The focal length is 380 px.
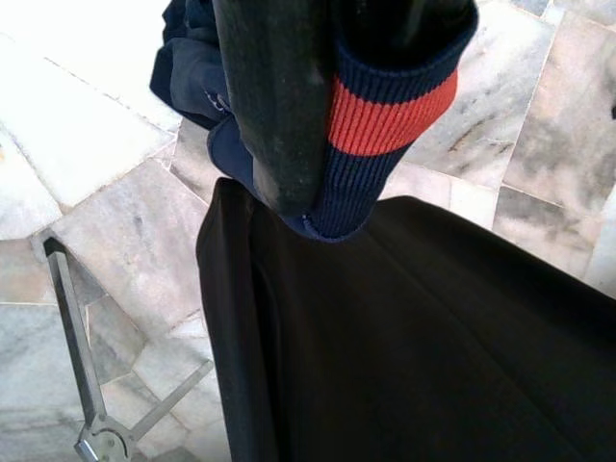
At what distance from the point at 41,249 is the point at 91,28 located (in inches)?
15.26

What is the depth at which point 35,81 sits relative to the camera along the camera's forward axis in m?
0.575

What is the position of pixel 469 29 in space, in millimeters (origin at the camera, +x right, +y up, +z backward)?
(22, 29, -53)

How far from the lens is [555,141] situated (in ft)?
2.585

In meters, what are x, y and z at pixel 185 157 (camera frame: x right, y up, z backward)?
(-0.213, 0.138, -0.660)

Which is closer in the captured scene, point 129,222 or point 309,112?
point 309,112

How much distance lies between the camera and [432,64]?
0.054 metres

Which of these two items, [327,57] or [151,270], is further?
[151,270]

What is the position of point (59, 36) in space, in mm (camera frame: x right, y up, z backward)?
(-366, 295, -557)

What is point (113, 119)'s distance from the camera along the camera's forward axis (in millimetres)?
616

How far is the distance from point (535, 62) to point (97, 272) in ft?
2.987

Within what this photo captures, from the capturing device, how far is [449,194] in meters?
0.790

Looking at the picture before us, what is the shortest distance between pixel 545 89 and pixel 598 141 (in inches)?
7.77

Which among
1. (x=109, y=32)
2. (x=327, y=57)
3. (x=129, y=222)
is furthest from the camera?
(x=129, y=222)

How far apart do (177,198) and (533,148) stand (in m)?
0.715

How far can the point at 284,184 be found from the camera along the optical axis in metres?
0.071

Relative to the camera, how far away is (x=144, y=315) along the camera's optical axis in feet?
2.575

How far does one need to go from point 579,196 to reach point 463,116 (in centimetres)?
37.5

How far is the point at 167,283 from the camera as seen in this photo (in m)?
0.761

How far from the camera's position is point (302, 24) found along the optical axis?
5.2 centimetres

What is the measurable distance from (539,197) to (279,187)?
926mm

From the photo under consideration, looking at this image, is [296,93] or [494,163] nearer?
[296,93]

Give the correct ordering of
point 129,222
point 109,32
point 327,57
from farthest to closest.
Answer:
point 129,222 → point 109,32 → point 327,57
